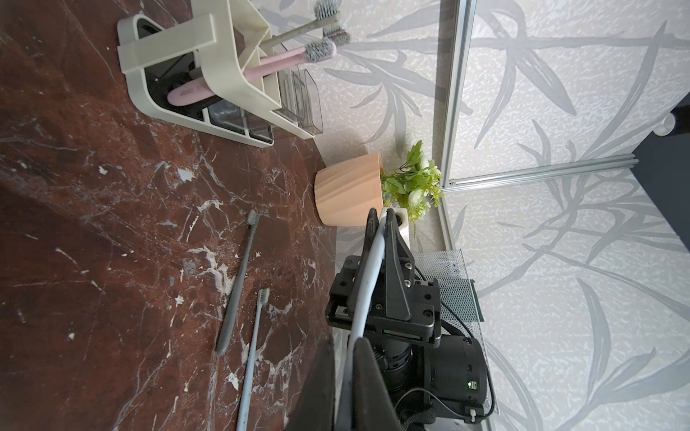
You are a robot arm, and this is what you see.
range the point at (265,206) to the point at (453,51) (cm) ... 48.2
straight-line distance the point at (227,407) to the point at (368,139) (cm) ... 66.1
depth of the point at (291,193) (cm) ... 52.9
